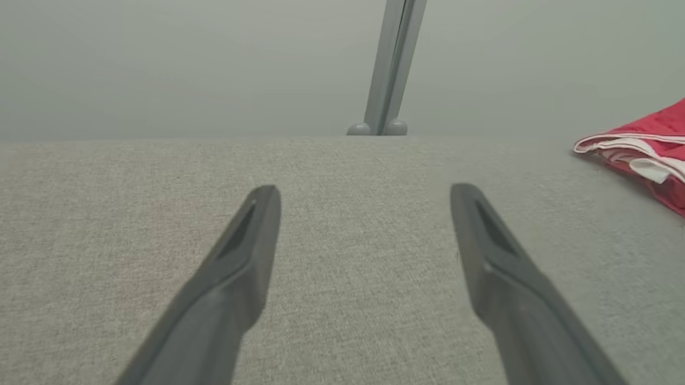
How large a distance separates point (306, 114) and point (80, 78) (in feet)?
0.942

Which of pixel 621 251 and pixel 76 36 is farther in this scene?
pixel 76 36

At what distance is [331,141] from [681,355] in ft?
0.833

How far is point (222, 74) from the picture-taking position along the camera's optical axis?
1.878 ft

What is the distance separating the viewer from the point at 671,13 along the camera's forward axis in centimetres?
74.2

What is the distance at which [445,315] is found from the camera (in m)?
0.195

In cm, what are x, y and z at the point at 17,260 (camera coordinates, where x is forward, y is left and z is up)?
(19.5, 14.1, -2.9)

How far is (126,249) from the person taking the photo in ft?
0.686

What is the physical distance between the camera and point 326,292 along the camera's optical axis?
0.652 ft

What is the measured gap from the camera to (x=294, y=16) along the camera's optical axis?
0.557 metres

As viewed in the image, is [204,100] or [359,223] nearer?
[359,223]

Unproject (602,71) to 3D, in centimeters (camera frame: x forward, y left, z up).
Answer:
(77.7, -49.9, 23.2)

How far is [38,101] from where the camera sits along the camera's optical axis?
524 mm

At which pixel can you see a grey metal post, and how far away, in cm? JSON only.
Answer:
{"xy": [401, 7], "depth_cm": 59.7}

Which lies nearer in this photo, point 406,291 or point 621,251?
point 406,291

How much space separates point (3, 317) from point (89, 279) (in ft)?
0.101

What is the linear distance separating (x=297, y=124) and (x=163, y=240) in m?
0.453

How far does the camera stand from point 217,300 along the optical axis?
7.5cm
